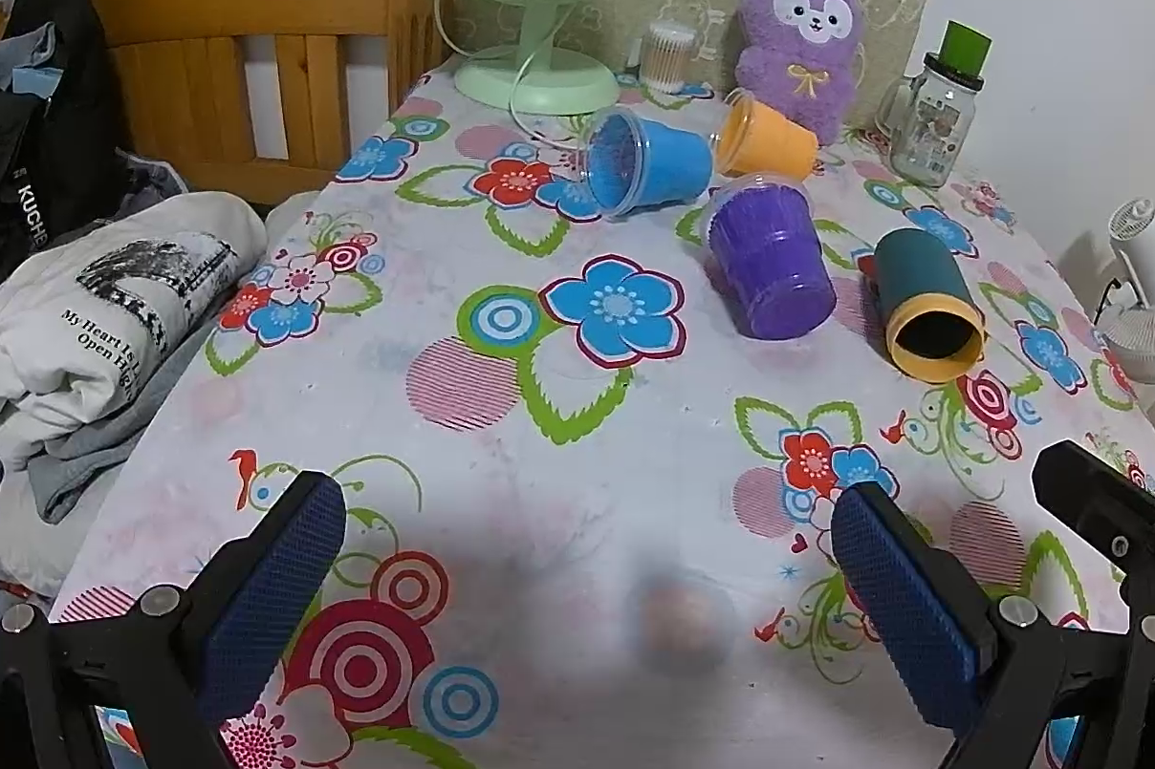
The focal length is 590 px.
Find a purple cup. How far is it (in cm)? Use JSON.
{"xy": [771, 264], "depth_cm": 31.9}
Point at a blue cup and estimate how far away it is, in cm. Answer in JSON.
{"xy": [646, 168], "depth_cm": 38.0}
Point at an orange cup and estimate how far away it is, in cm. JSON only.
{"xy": [766, 137], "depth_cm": 46.0}
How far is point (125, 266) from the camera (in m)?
0.413
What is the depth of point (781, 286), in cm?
31.1
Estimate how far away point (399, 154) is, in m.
0.452
